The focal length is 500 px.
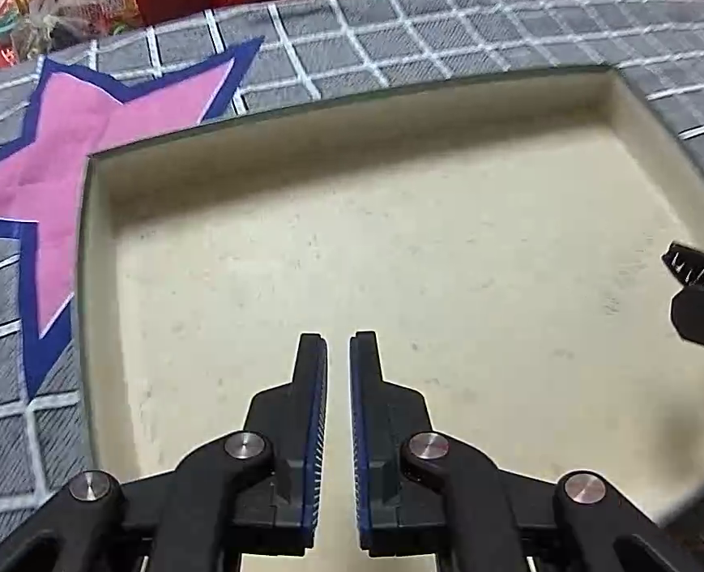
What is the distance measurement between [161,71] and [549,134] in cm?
23.6

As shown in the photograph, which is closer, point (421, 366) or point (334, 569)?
point (334, 569)

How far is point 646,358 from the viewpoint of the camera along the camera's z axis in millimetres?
192

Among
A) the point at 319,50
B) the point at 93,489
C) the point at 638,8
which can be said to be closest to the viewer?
the point at 93,489

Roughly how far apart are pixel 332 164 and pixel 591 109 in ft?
0.53

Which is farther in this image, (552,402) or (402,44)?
(402,44)

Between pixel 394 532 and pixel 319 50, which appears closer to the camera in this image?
pixel 394 532

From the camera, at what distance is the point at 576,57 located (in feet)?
1.00

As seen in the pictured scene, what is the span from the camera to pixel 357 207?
0.735 ft

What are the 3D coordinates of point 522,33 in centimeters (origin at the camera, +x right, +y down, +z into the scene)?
(12.6, -17.9, 31.3)

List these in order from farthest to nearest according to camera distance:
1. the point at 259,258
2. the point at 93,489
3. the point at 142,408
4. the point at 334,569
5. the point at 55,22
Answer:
the point at 55,22 > the point at 259,258 > the point at 142,408 > the point at 334,569 > the point at 93,489

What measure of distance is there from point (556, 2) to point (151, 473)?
423mm

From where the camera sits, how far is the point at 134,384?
0.18m

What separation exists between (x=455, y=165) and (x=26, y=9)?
0.73 meters

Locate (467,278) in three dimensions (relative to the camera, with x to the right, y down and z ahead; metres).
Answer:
(0.049, -0.003, 0.208)

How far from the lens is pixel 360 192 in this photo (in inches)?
8.99

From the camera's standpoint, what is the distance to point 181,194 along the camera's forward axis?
21.8 cm

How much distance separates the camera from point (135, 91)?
0.865ft

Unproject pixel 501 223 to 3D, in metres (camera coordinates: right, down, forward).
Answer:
(0.069, -0.028, 0.223)

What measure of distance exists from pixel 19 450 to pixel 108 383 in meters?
0.06

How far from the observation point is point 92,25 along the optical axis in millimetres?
557

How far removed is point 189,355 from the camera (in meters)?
0.19

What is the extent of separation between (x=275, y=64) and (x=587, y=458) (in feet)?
0.89
